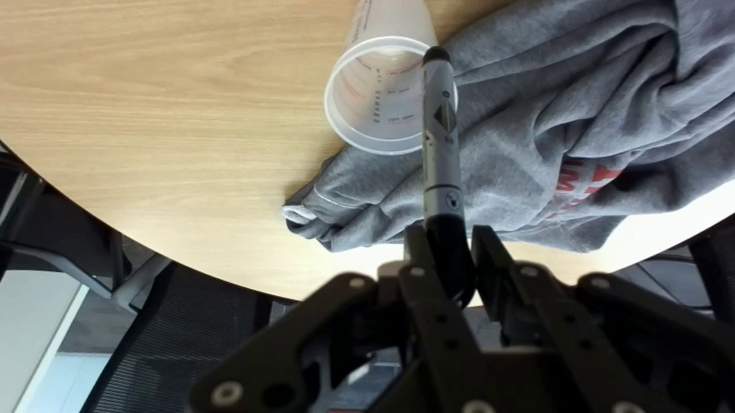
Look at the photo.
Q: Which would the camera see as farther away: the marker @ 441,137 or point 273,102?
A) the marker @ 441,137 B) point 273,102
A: B
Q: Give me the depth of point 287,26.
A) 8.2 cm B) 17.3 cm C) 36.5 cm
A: C
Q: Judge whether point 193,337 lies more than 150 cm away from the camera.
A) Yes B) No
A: B
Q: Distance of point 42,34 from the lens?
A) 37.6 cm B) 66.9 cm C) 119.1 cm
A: A
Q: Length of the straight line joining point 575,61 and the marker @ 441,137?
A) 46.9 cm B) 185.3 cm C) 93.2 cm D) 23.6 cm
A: D
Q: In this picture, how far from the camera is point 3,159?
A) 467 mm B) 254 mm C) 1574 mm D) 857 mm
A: D
